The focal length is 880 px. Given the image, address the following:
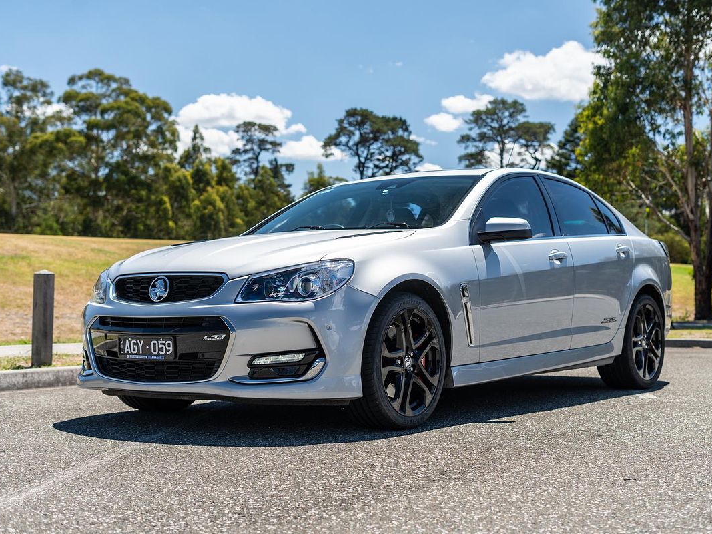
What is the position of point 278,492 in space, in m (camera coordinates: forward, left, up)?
(3.77, 0.33, -0.96)

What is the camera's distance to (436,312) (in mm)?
5458

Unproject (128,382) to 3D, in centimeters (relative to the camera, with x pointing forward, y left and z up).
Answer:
(516, 133, -67)

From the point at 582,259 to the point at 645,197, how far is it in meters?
22.4

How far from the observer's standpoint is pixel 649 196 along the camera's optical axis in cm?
2859

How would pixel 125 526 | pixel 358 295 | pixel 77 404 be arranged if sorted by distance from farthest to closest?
pixel 77 404, pixel 358 295, pixel 125 526

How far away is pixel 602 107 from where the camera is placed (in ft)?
85.8

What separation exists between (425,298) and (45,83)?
67482 millimetres

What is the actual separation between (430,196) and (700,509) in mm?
3121

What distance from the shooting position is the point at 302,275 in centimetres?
485

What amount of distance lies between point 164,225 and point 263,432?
57.7 meters

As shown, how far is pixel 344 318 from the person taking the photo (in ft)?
15.8

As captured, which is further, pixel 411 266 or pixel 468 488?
pixel 411 266

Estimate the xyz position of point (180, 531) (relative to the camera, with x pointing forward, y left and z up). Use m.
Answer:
(3.21, 0.64, -0.96)

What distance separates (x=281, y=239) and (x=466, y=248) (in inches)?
46.7

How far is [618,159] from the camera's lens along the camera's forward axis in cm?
2588

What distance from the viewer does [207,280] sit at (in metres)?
4.95

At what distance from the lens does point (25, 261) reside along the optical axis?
80.9 ft

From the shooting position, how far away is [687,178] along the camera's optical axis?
25478 mm

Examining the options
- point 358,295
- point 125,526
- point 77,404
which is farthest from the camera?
point 77,404

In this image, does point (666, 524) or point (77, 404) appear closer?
point (666, 524)

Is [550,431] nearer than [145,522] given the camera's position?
No

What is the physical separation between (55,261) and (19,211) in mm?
39369
